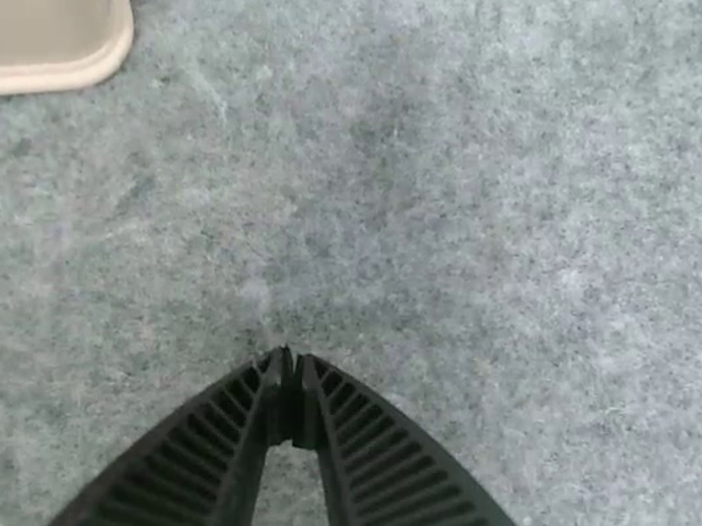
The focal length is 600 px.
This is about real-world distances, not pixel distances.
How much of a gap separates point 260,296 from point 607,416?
9.5cm

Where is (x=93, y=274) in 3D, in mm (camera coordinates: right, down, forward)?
(-60, 3, 137)

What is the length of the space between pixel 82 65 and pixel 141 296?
0.189 feet

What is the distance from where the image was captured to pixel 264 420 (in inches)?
4.49

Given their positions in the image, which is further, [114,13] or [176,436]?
[114,13]

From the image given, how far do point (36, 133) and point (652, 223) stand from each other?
6.55 inches

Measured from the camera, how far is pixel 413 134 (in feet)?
0.542

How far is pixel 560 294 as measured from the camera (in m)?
0.166

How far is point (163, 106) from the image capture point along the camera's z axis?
150 mm

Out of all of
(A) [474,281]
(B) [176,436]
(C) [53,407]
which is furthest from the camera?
(A) [474,281]

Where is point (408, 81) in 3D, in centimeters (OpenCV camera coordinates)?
(1.6, -5.0, 16.8)

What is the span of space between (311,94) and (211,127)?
0.029 metres

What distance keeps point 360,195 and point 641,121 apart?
9.1 centimetres

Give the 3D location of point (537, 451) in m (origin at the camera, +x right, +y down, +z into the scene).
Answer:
(0.047, 0.047, 0.154)

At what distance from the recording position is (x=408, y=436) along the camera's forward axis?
10.1 centimetres

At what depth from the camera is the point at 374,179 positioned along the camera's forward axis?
160 millimetres

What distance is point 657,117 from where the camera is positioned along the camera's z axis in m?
0.186

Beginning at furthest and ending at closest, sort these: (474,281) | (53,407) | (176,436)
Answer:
(474,281) → (53,407) → (176,436)

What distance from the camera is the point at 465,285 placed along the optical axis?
6.28 inches

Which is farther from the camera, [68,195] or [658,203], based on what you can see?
[658,203]

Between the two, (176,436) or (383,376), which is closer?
(176,436)

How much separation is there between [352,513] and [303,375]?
0.124ft

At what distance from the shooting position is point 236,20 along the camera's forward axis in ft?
0.524
